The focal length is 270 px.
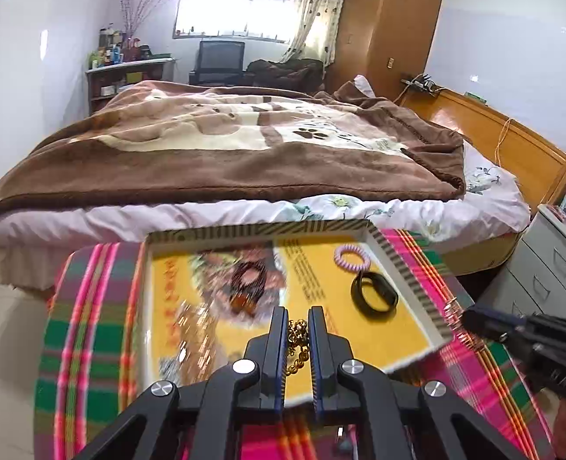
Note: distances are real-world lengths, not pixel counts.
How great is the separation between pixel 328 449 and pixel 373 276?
8.69 inches

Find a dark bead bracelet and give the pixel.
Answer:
[247,284]

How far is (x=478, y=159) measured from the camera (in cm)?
101.2

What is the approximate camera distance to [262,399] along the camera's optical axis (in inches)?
2.70

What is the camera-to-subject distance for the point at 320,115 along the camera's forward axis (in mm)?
1352

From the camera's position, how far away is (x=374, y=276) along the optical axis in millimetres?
331

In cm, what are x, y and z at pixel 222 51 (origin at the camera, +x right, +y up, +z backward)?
(-57.3, 163.5, -202.3)

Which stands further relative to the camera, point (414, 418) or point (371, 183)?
point (371, 183)

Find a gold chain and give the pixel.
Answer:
(299, 343)

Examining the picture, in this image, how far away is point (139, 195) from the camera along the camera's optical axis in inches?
18.97

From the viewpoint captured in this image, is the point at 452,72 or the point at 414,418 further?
the point at 452,72

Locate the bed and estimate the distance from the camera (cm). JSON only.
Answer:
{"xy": [224, 149], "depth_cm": 73.8}

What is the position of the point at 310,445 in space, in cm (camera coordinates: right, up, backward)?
(2.1, -18.5, -17.6)

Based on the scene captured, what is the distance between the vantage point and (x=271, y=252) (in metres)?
0.363

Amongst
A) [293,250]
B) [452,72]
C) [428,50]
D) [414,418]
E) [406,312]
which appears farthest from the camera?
[428,50]

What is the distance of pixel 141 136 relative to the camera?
0.664 m

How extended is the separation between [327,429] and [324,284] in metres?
0.178

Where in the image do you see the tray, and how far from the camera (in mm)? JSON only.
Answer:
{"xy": [390, 253], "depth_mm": 360}

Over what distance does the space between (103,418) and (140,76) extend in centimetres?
246.3

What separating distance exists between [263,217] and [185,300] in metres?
0.270

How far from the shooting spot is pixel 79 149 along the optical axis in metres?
0.519
